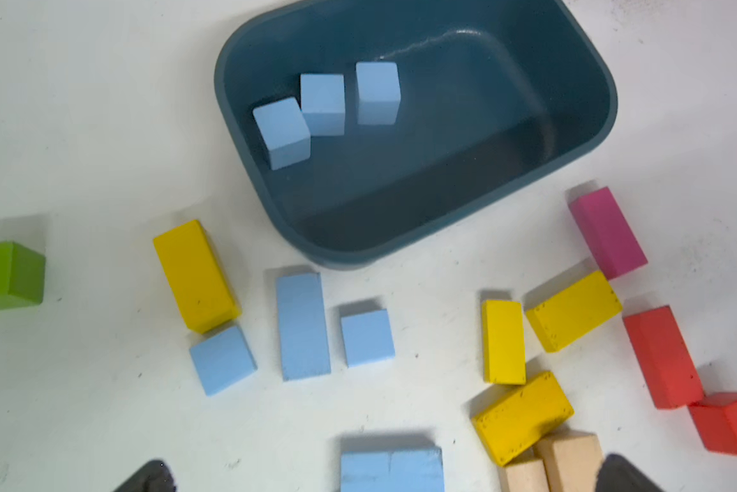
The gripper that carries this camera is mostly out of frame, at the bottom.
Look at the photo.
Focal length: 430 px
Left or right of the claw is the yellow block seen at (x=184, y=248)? left
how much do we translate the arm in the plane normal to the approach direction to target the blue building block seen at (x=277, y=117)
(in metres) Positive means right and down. [-0.073, -0.024]
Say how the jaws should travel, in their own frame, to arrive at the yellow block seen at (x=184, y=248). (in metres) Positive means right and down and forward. [-0.121, 0.034, 0.164]
